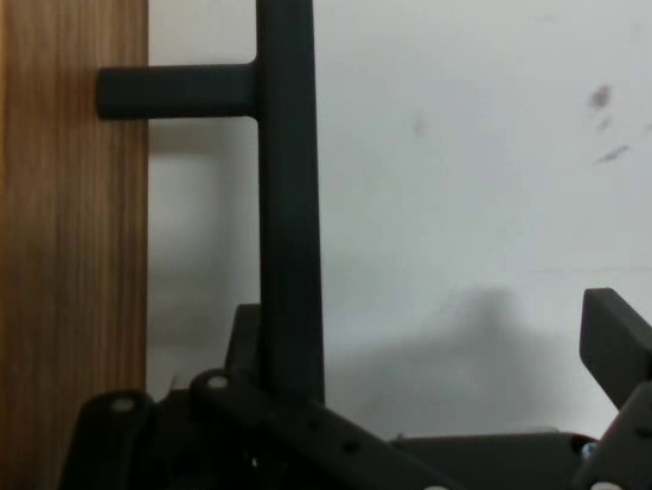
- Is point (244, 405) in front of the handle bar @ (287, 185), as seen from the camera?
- Yes
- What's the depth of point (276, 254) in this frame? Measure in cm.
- 15.5 cm from the camera.
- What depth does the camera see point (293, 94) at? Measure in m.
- The depth is 0.163 m.
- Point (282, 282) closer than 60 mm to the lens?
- No
